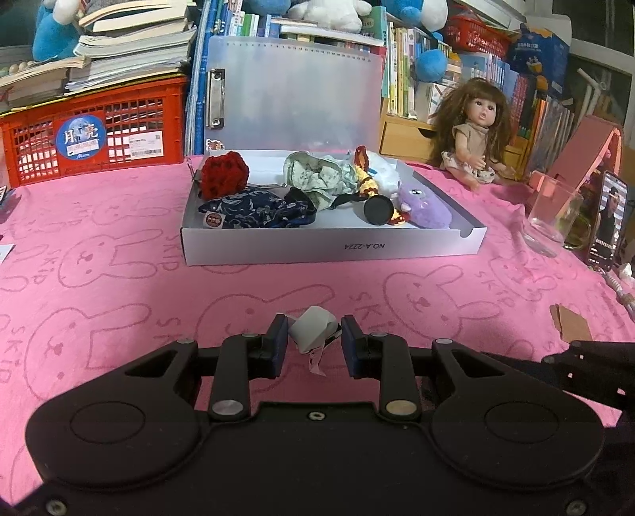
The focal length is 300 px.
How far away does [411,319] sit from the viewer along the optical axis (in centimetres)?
20.9

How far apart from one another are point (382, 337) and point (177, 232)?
23.2 cm

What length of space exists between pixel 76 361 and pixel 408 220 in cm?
34.3

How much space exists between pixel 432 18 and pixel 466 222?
535 millimetres

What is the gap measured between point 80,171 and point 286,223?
415 millimetres

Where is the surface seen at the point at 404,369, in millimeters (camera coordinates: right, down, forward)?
(25, 33, 75)

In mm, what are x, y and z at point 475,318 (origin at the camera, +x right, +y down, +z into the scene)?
(131, 56, 215)

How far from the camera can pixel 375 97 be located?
0.498 meters

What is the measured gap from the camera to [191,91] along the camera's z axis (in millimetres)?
404

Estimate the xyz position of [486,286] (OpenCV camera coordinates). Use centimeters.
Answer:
(16.6, 3.5, 25.3)

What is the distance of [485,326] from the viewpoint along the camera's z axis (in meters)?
0.208

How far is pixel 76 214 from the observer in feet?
0.880

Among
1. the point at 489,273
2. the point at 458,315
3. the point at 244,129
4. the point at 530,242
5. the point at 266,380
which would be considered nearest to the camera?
the point at 266,380

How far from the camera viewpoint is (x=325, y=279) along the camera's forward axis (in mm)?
233

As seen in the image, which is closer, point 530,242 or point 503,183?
point 530,242

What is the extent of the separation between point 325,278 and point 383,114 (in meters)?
0.445

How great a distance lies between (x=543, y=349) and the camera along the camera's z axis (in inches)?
7.38

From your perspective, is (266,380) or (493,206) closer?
(266,380)

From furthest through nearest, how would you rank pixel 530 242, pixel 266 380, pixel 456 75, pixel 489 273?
1. pixel 456 75
2. pixel 530 242
3. pixel 489 273
4. pixel 266 380

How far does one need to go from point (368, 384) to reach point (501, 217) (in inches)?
15.88

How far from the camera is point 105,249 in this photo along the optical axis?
0.225 metres

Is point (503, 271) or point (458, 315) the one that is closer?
point (458, 315)

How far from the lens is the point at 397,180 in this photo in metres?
0.362
